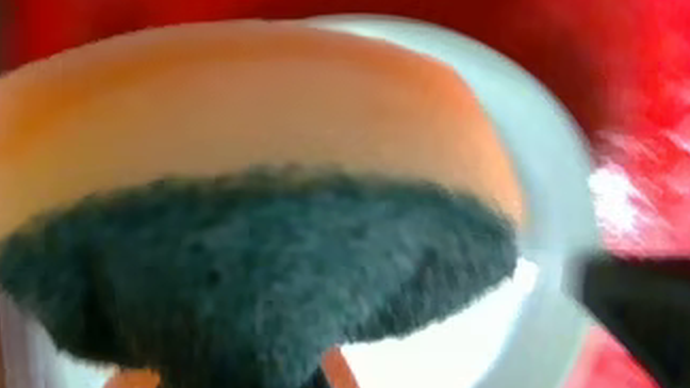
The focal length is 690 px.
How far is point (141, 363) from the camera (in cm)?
6.7
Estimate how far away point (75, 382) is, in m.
0.214
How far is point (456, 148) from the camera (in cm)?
7.5
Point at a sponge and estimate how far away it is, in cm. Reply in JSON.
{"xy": [241, 207], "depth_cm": 6.5}
